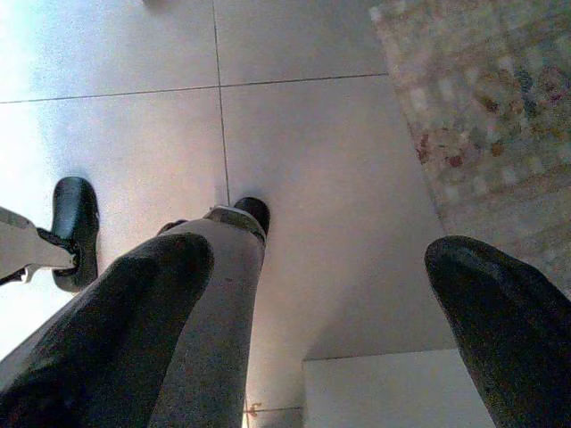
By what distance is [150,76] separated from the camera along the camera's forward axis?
590mm

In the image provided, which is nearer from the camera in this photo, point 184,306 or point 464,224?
point 184,306

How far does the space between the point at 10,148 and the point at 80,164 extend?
0.119 meters

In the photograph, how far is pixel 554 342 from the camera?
0.199ft

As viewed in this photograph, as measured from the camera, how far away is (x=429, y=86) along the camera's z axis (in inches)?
24.27

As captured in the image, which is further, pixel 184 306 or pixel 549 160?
pixel 549 160

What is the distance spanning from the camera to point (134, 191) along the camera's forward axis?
1.979ft

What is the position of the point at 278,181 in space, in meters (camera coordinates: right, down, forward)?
(-0.014, -0.051, 0.609)

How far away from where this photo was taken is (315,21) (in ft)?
1.946

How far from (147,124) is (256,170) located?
197 mm

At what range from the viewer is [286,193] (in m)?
0.612

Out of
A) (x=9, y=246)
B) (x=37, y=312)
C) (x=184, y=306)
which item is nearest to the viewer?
(x=184, y=306)

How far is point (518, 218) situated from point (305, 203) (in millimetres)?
384

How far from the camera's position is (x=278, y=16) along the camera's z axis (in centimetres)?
58.8

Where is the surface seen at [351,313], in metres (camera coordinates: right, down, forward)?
(0.114, 0.182, 0.639)

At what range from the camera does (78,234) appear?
59.2cm

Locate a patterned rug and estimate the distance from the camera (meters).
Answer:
[483,106], 0.621 meters

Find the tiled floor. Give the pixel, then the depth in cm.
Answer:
[302,134], 60.6 cm

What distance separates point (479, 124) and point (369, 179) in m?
0.216
